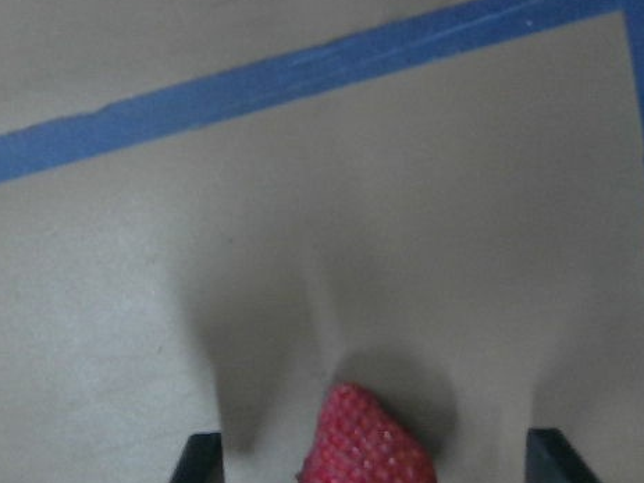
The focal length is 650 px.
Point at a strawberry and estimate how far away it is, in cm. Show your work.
Position in the image: (366, 480)
Opposite edges: (302, 470), (433, 470)
Apparent size = 433 − 302 = 131 px
Actual size ≈ 2.8 cm
Distance from the camera = focal length × actual size ÷ apparent size = 650 × 2.8 ÷ 131 = 13.9 cm
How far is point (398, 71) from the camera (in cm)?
13.9
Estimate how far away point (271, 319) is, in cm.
15.0
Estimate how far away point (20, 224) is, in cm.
14.6
